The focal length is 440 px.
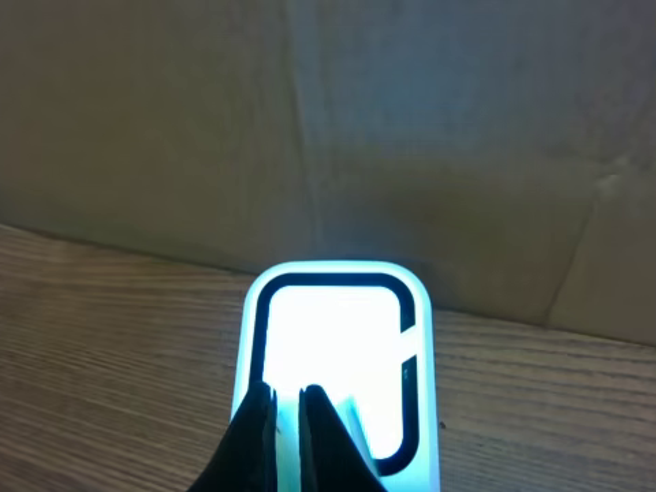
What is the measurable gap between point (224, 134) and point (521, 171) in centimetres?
15.7

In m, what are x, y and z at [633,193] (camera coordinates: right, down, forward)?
(0.136, -0.023, 0.204)

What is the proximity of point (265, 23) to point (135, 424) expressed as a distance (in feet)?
0.770

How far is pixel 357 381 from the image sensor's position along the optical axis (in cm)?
18.8

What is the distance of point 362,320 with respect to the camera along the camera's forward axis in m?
0.199

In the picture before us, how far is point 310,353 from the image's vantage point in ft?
0.644

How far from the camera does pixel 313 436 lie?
0.228 ft

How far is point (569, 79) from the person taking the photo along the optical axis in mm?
179

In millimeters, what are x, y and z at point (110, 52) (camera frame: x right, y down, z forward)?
(-119, -106, 233)

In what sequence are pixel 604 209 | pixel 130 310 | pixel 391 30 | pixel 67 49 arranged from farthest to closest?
pixel 130 310
pixel 67 49
pixel 604 209
pixel 391 30

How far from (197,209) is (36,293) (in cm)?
16.1

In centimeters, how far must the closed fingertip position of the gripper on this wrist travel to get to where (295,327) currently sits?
10.8

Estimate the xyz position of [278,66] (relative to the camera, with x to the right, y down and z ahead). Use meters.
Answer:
(-0.024, -0.086, 0.211)

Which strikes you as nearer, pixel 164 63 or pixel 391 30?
pixel 391 30

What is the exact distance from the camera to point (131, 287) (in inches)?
13.24

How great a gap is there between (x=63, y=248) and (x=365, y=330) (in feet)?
1.018

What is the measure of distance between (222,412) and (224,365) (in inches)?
1.21

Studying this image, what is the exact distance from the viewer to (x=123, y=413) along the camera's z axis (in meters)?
0.266

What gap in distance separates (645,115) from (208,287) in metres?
0.274

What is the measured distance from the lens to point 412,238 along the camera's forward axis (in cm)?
26.3

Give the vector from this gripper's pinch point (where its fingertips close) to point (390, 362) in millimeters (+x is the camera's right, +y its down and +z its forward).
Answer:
(32, 15, 95)

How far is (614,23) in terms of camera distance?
16.1 cm

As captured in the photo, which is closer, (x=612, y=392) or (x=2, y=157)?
(x=612, y=392)

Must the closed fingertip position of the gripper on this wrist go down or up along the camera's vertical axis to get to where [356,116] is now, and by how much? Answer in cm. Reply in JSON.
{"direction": "up", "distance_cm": 9.8}

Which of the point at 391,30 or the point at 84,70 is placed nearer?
the point at 391,30

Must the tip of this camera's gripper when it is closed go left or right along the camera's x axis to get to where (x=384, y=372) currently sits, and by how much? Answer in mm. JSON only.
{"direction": "right", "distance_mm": 30}

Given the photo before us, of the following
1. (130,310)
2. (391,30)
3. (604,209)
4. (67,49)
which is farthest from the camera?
(130,310)
